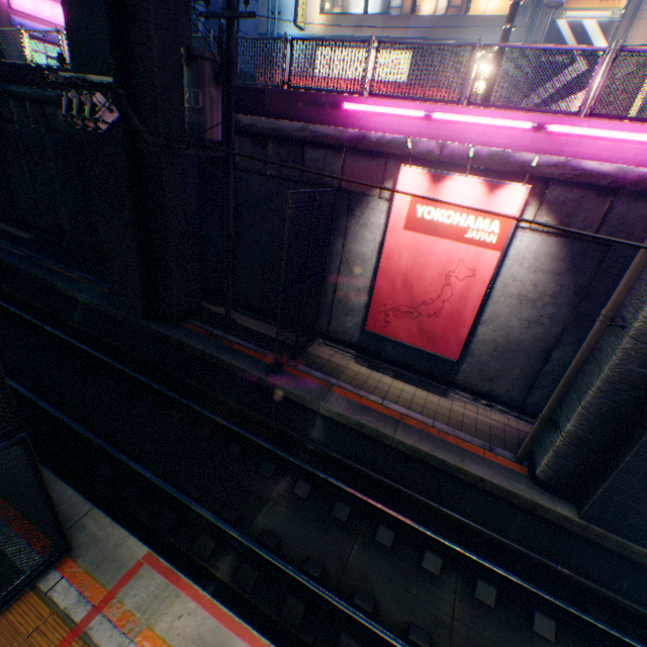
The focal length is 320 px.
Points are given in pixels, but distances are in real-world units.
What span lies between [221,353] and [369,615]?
701 centimetres

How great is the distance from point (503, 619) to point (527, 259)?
7.26 meters

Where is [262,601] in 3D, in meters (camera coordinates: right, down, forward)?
(-1.06, 4.81, 5.61)

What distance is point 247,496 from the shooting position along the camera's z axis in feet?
23.6

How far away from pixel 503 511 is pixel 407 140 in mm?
8217

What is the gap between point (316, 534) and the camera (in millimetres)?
6711

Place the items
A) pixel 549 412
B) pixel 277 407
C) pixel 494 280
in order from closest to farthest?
1. pixel 549 412
2. pixel 494 280
3. pixel 277 407

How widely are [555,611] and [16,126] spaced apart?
2411cm

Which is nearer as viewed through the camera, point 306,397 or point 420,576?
point 420,576

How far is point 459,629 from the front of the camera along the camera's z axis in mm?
5652

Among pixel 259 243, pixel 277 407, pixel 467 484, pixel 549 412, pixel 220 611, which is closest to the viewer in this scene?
pixel 220 611

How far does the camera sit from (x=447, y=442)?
784cm

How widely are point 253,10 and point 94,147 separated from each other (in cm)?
3502

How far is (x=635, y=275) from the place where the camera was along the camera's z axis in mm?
5449

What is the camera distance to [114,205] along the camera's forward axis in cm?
925

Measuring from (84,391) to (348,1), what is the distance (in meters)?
24.9

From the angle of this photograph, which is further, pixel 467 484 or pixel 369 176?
pixel 369 176

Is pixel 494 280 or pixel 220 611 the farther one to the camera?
pixel 494 280

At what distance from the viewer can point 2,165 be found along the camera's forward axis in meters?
15.9

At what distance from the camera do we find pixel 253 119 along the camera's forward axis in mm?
9125

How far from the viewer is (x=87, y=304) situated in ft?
39.0

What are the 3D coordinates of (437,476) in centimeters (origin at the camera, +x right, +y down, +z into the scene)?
(268, 361, 762)

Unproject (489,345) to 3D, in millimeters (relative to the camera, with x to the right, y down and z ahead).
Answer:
(4478, 585, 8711)
